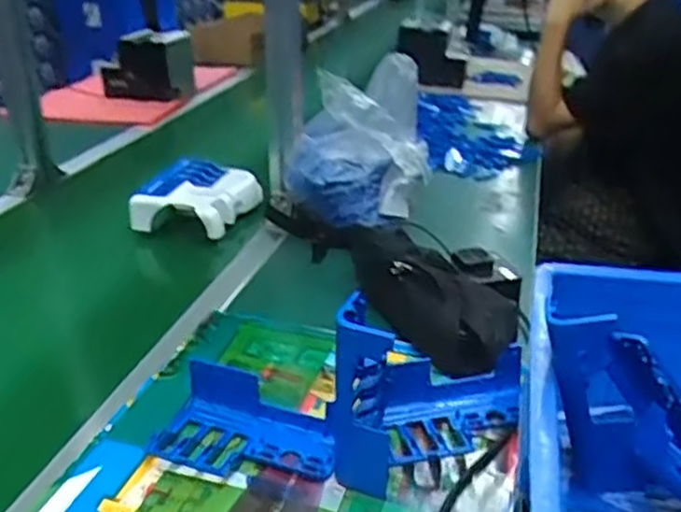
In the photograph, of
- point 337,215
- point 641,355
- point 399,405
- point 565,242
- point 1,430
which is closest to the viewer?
point 641,355

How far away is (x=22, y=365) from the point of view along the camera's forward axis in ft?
4.36

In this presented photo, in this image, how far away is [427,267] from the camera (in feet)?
2.58

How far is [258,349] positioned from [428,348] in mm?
200

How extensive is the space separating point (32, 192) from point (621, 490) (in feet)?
3.25

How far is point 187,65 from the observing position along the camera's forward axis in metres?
1.74

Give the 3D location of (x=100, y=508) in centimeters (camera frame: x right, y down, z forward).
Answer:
(-18.8, 19.7, 56.2)

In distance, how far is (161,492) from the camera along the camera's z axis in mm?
579

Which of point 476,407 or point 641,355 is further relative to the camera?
point 476,407

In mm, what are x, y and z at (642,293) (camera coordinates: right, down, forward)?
(298, 37, 708)

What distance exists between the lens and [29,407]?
1366 mm

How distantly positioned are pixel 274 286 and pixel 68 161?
0.61m

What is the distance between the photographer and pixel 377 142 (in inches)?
38.71

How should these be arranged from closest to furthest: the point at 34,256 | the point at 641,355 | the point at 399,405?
the point at 641,355
the point at 399,405
the point at 34,256

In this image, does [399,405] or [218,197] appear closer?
[399,405]

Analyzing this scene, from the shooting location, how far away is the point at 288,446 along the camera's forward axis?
2.047 feet

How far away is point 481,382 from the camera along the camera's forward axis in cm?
68.6

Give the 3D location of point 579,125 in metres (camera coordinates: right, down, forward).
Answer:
(0.526, -0.286, 1.580)

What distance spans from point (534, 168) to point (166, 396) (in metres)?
0.95

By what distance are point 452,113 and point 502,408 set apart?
43.05 inches

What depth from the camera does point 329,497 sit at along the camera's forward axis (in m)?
0.57

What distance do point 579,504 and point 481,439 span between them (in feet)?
0.34

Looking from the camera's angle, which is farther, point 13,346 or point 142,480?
point 13,346
